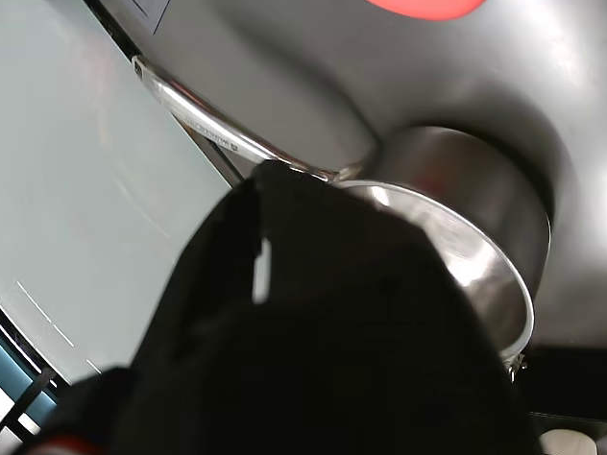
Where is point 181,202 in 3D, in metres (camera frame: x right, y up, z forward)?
(-0.172, 0.036, 0.565)

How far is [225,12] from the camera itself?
1.213 ft

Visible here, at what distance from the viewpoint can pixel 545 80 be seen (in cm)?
22.7

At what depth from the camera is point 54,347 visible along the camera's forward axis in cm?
43.3

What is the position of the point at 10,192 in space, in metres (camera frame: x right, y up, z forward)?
(-0.370, 0.045, 0.410)

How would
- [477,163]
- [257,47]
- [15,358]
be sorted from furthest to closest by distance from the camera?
1. [15,358]
2. [257,47]
3. [477,163]

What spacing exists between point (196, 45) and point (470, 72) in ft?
1.034

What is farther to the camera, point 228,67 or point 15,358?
point 15,358

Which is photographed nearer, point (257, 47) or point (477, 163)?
point (477, 163)

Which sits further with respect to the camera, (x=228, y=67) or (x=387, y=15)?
(x=228, y=67)

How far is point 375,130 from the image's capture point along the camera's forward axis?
0.366m

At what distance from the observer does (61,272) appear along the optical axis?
1.477 ft

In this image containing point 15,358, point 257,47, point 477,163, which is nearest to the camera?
point 477,163

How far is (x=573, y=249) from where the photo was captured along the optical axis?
11.87 inches

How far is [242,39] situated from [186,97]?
10.7 cm

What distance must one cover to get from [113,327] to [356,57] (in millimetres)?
433

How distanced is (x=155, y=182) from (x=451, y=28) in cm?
43.4

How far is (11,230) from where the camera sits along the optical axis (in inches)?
16.10

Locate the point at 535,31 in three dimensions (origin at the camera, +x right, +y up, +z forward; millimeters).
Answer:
(153, 129, 207)

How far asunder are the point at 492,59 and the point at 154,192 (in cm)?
45.4

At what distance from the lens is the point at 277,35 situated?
0.355m

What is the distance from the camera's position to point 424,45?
0.273m

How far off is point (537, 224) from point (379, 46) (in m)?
0.182
